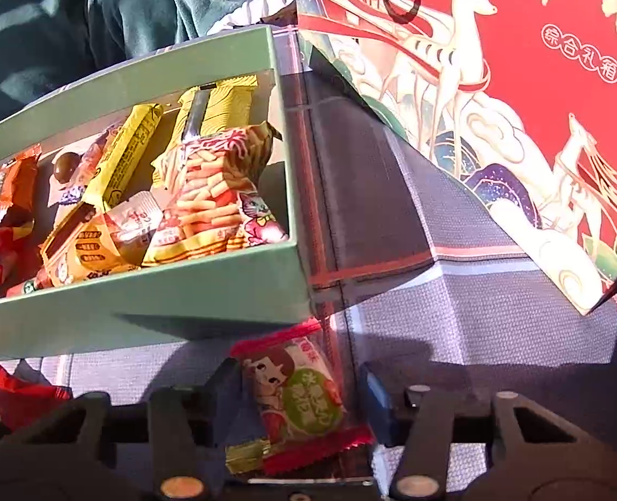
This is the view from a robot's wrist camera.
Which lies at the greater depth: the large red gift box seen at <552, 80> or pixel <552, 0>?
The large red gift box seen at <552, 80>

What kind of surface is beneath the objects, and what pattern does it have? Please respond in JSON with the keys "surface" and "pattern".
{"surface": "cloth", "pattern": "plaid"}

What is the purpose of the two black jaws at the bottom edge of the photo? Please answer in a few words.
Gripping and picking up objects

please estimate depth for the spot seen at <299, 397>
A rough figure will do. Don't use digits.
Six inches

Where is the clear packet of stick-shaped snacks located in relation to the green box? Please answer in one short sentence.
The packet of stick-shaped snacks is in the green box.

